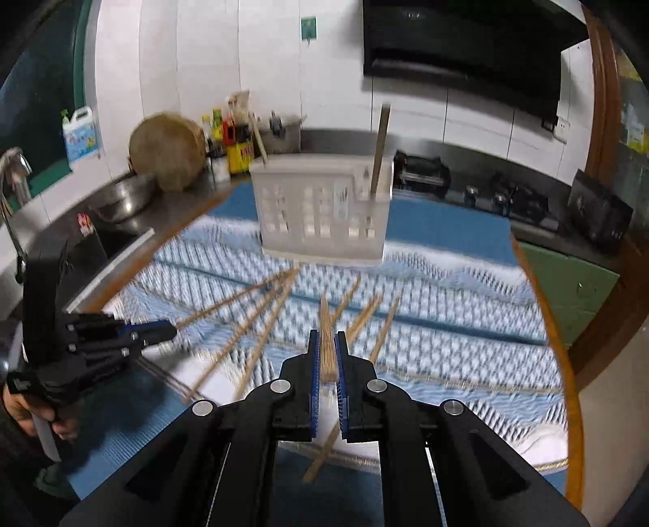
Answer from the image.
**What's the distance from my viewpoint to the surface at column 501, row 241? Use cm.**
It's 41.0 cm away.

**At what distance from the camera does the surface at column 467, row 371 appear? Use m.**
Roughly 0.226 m from the viewpoint.

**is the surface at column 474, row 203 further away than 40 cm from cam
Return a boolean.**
True

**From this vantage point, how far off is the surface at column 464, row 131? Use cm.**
The surface at column 464, row 131 sits about 83.8 cm away.

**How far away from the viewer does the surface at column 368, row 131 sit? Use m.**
Roughly 0.976 m from the viewpoint.

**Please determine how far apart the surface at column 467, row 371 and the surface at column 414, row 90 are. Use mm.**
I get 1086 mm.

